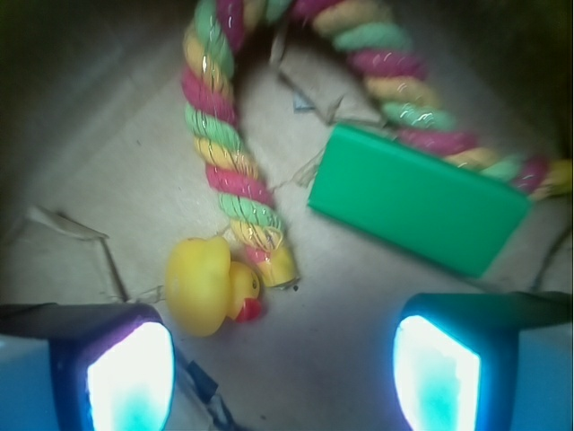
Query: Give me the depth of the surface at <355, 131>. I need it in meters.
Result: roughly 0.091 meters
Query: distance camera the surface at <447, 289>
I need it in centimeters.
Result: roughly 10.4 centimeters
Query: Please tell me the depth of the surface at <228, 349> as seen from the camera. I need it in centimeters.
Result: roughly 11.0 centimeters
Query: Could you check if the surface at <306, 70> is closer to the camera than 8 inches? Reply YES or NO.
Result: YES
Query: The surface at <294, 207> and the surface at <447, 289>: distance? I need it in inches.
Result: roughly 2.5 inches
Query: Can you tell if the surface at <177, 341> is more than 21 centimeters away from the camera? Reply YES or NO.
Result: NO
